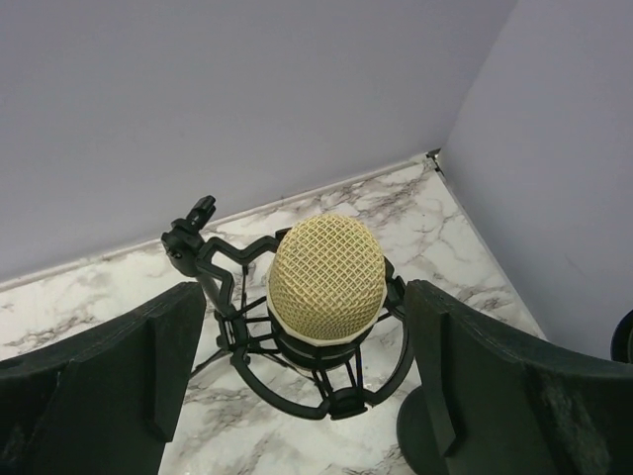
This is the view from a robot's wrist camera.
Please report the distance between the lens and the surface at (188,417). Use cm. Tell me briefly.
Along the camera's viewing axis, the surface at (188,417) is 43.7 centimetres out.
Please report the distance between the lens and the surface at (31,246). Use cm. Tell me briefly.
Along the camera's viewing axis, the surface at (31,246) is 46.6 centimetres out.
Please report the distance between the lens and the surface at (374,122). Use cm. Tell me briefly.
Along the camera's viewing axis, the surface at (374,122) is 51.6 centimetres out.
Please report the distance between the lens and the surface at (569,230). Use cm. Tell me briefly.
Along the camera's viewing axis, the surface at (569,230) is 45.9 centimetres out.
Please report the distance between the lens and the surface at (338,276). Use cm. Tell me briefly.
Along the camera's viewing axis, the surface at (338,276) is 13.3 centimetres out.
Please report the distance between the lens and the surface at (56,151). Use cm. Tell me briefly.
Along the camera's viewing axis, the surface at (56,151) is 36.6 centimetres out.
